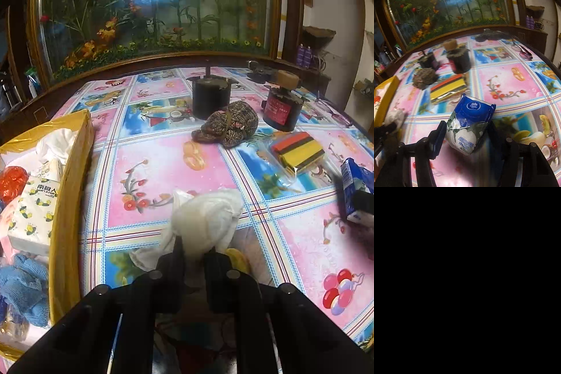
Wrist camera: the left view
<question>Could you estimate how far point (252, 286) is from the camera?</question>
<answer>6.6cm</answer>
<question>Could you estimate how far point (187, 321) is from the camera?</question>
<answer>9.5cm</answer>
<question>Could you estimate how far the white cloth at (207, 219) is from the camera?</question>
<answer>11.0cm</answer>
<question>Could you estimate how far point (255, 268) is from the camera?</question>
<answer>11.7cm</answer>
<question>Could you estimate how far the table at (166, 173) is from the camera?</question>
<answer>18.8cm</answer>
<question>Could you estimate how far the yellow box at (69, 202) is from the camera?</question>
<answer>13.2cm</answer>
